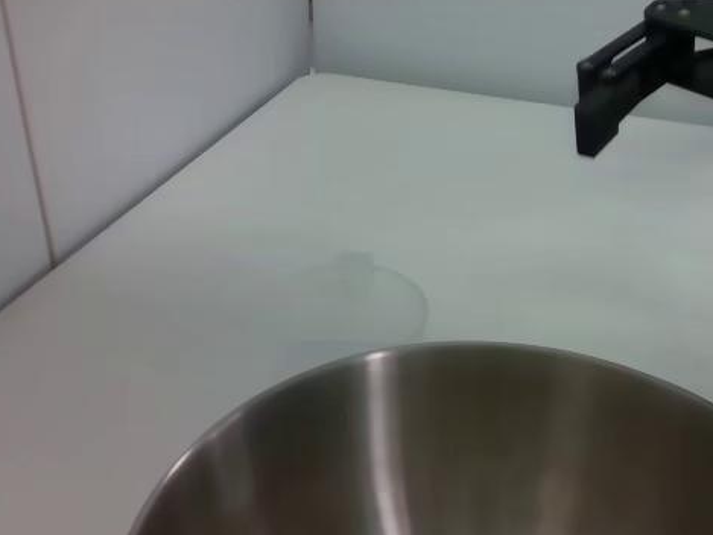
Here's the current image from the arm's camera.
Operator: Say which is more distant from the camera: point (167,353) or point (452,362).
Robot: Point (167,353)
Operator: I'm checking: the wall at (111,61) further than 0.9 metres from the camera? Write 1 for yes and 0 for no.
Robot: 0
Operator: depth of point (665,259)
A rough figure will do.
Robot: 0.58 metres
Operator: The bowl at (370,487) — depth? A rough figure will do.
Robot: 0.35 metres
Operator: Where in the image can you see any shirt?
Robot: Not in the image
